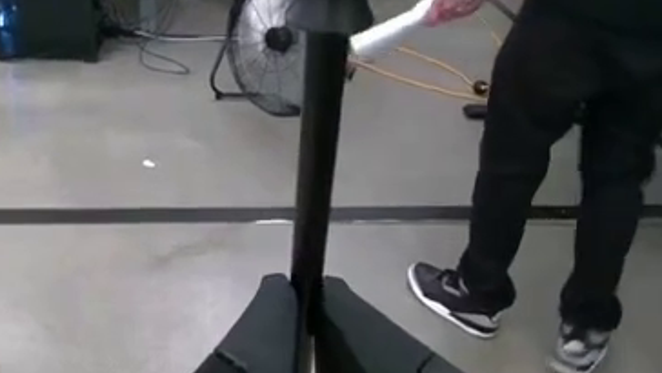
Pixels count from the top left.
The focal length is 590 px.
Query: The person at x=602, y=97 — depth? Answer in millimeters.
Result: ~1267 millimeters
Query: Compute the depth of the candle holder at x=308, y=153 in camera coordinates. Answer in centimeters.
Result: ~9.0 centimeters
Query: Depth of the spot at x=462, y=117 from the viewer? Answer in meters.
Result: ~2.551 meters
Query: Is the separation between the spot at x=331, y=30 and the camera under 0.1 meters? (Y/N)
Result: Y
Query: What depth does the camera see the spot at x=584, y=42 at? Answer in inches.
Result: ~46.2 inches
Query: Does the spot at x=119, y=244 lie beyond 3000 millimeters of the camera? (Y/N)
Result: N
